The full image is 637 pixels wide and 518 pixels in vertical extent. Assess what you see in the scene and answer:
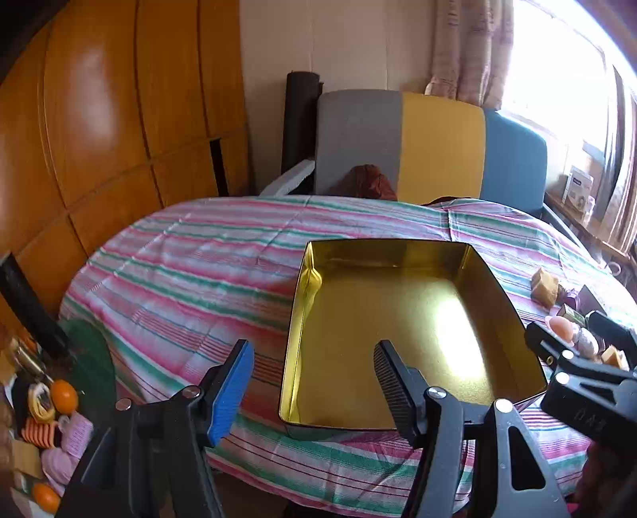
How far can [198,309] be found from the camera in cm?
34.1

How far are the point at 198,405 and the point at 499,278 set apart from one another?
474mm

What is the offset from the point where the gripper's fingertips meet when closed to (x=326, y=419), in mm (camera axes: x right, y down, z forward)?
(13, 105, 84)

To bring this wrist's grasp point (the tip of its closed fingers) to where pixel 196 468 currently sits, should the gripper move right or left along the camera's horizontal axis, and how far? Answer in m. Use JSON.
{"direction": "left", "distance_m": 0.029}

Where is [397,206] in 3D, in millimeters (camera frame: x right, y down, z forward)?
(207, -176, 554)

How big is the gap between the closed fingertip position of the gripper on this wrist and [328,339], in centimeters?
16.8

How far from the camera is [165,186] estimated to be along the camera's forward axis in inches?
31.76

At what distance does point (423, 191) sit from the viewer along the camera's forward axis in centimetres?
92.5

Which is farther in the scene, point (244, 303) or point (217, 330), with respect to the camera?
point (244, 303)

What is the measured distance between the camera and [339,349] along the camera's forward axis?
0.919 ft

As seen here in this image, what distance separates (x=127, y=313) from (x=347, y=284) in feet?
1.240

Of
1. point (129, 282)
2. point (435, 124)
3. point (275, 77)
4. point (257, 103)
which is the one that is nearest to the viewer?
point (129, 282)

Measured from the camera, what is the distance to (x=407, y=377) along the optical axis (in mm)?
82

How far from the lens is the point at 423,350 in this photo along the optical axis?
0.871 ft

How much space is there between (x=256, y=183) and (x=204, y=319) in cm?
134.5

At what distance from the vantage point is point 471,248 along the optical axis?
1.099 feet

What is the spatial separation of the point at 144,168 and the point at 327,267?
0.804 m

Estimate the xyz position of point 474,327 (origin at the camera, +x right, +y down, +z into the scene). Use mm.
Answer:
(222, 68, 279)

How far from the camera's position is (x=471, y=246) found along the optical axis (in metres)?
0.337

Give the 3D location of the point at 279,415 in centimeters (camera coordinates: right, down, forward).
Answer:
(-2.6, 10.7, 16.8)

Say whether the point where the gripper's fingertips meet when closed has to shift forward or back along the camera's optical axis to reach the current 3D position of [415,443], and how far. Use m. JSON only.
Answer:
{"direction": "back", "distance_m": 0.071}

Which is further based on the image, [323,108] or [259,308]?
[323,108]

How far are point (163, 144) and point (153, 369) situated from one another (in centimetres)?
89.2

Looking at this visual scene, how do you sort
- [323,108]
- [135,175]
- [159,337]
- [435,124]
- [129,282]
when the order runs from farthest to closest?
1. [323,108]
2. [435,124]
3. [135,175]
4. [129,282]
5. [159,337]

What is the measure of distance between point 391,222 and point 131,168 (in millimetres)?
861

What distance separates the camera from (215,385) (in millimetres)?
78
